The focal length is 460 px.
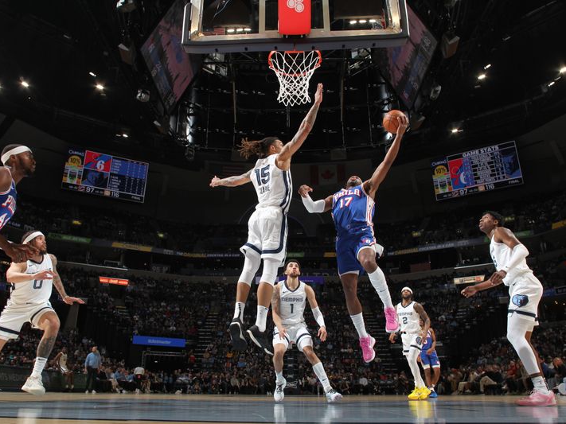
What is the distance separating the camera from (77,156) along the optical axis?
94.4 ft

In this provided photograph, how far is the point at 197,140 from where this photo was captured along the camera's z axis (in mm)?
27849

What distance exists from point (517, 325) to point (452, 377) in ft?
49.6

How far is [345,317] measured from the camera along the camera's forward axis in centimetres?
2795

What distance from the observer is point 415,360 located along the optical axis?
30.5 feet

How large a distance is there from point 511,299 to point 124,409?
15.4ft

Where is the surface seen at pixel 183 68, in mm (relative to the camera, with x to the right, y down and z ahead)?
(-3809, -5481, 17489)

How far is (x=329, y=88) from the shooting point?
24.9m

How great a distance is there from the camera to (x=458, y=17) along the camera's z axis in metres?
14.3

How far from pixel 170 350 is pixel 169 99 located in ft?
54.3

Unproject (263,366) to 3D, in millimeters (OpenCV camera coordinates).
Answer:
(-925, 7446, 22084)

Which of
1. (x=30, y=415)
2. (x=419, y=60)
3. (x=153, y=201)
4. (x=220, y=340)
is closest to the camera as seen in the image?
(x=30, y=415)

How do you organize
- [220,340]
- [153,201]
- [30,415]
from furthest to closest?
[153,201] > [220,340] > [30,415]

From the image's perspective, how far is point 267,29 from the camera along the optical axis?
767 centimetres

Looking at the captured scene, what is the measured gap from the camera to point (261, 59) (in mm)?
20553

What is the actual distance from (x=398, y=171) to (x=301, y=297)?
27.7 meters

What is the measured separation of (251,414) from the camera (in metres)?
3.63

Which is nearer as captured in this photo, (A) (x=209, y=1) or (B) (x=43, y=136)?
(A) (x=209, y=1)

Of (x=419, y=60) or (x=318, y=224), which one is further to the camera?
(x=318, y=224)

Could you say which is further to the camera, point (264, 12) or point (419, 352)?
point (419, 352)

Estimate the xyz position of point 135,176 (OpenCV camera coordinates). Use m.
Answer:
(-9.77, -2.32, 30.28)

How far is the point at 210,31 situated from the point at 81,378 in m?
14.3

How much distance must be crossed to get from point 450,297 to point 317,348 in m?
10.5
